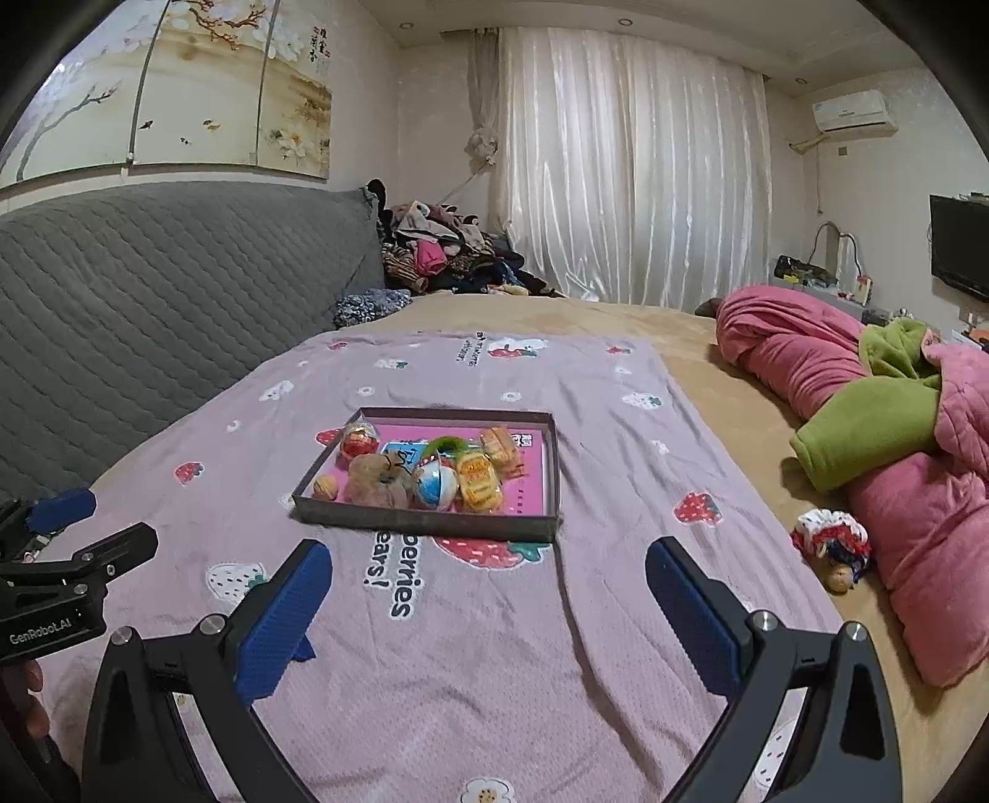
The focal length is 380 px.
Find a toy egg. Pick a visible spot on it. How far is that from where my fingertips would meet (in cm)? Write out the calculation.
Where the fingertips would meet: pixel (494, 536), depth ≈ 12.9 cm
Toy egg: pixel (434, 480), depth ≈ 39.0 cm
Forward = object depth − fingertip depth = 39.0 − 12.9 = 26.1 cm
Right of the fingertips ≈ -6.0 cm
Down from the fingertips ≈ 1.4 cm
Total distance = √(forward² + right² + down²) = √(26.1² + (-6.0)² + 1.4²) = 26.8 cm
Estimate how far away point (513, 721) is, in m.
0.205
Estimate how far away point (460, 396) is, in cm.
66.6
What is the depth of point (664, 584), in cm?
9.5
